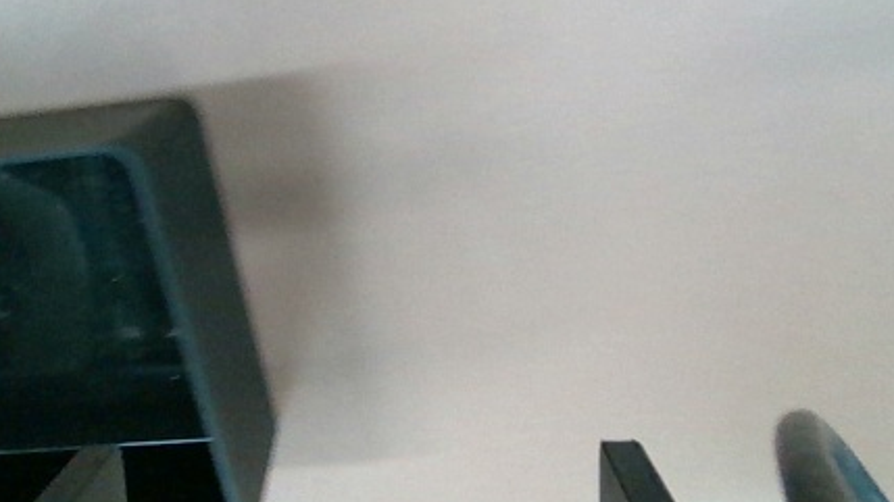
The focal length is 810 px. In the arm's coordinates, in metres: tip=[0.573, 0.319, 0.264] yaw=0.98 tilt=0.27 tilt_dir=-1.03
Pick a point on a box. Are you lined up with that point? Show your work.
Box: at (213, 286)
Where the gripper would land: (450, 92)
Offset right in the picture ≈ -0.112 m
Offset up in the picture ≈ -0.084 m
Picture right, in the arm's axes = (cos(yaw), sin(yaw)) = (cos(0.98), sin(0.98)) = (0.557, 0.830)
Picture up, in the arm's axes = (-sin(yaw), cos(yaw)) = (-0.830, 0.557)
Move = offset right · picture right + offset up · picture up = -0.112 · (0.557, 0.830) + (-0.084) · (-0.830, 0.557) = (0.007, -0.140) m
Target = tip + move = (0.573, 0.319) + (0.007, -0.140) = (0.580, 0.179) m
Distance to move = √(0.007² + (-0.140)²) = 0.140 m
Lined up (within 0.02 m)? 0.140 ≥ 0.02, so no
